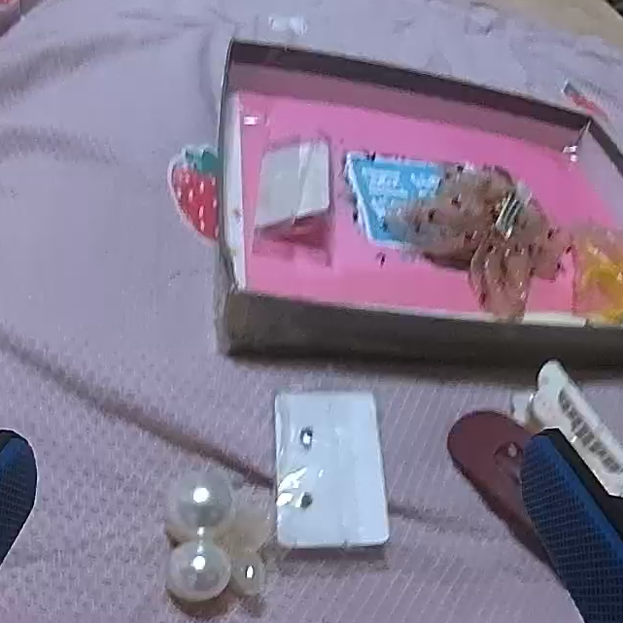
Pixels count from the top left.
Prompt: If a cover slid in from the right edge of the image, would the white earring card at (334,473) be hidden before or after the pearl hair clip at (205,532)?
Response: Before

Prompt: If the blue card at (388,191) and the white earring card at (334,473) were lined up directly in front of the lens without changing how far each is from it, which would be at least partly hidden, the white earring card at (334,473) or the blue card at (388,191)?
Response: The blue card

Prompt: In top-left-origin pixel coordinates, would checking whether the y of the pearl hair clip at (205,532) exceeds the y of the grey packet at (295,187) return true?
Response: Yes

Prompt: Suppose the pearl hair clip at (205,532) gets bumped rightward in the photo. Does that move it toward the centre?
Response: Yes

